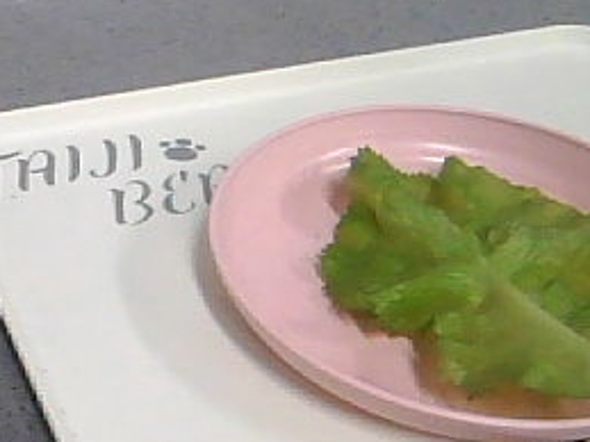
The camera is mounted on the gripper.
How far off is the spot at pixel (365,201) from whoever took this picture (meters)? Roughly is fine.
0.45
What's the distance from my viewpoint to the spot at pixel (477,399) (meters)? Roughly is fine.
0.37
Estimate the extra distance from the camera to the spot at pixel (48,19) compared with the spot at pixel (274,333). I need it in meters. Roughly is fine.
0.25
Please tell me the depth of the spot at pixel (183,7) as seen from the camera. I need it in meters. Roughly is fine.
0.66
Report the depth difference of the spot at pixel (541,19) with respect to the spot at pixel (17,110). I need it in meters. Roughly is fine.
0.17
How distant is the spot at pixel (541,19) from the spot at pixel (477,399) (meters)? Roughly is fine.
0.37
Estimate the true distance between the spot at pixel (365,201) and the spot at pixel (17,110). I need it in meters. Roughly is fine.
0.17
